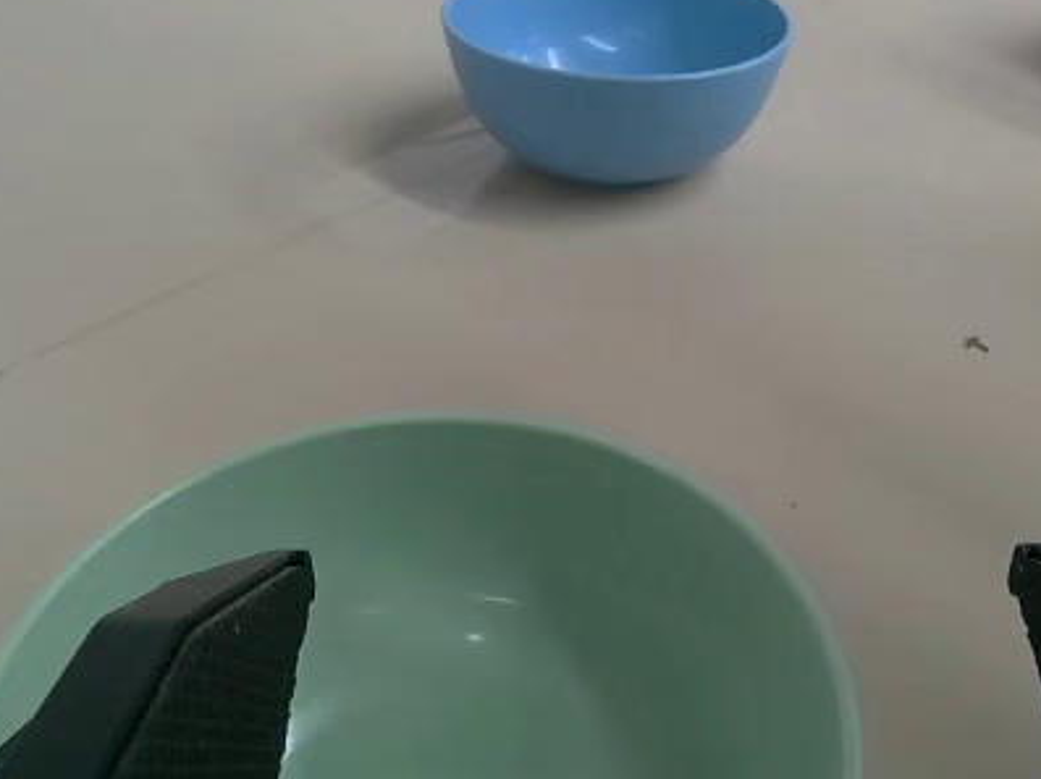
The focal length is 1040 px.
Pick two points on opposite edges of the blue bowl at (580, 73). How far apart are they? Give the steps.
Physical size ≈ 11.1 cm
Edges: (457, 73), (774, 73)
Apparent size = 774 − 457 = 317 px
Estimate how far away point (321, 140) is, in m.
0.425
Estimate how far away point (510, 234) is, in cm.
37.0
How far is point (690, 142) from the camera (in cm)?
36.9
